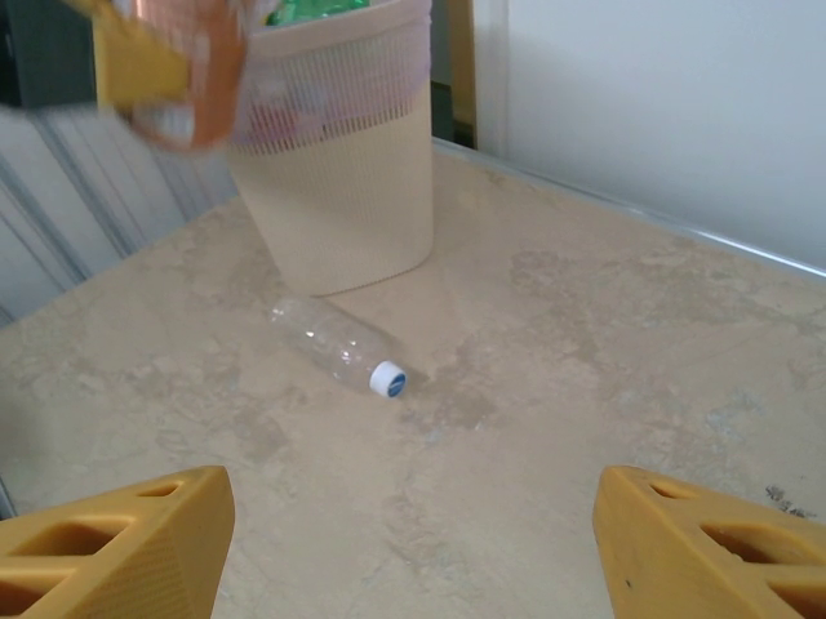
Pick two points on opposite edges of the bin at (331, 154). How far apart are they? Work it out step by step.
Real span ≈ 20.5 cm
Opposite edges: (227, 150), (430, 146)
Span in pixels = √((430 − 227)² + (150 − 146)²) = 203 px
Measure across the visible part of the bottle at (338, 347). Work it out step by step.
Real span ≈ 6.1 cm
Opposite edges: (326, 369), (356, 319)
Span in pixels = √((356 − 326)² + (369 − 319)²) = 58 px
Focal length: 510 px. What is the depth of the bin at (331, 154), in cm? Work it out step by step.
Depth = focal length × real span ÷ span in pixels = 510 × 20.5 ÷ 203 = 51.5 cm
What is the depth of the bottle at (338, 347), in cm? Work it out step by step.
Depth = focal length × real span ÷ span in pixels = 510 × 6.1 ÷ 58 = 53.6 cm
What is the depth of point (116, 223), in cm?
76.9
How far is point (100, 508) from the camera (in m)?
0.074
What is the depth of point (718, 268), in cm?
57.1
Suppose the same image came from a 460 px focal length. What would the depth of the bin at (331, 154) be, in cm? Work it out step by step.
Depth = focal length × real span ÷ span in pixels = 460 × 20.5 ÷ 203 = 46.5 cm
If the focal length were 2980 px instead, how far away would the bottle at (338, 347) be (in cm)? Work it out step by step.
Depth = focal length × real span ÷ span in pixels = 2980 × 6.1 ÷ 58 = 313.4 cm
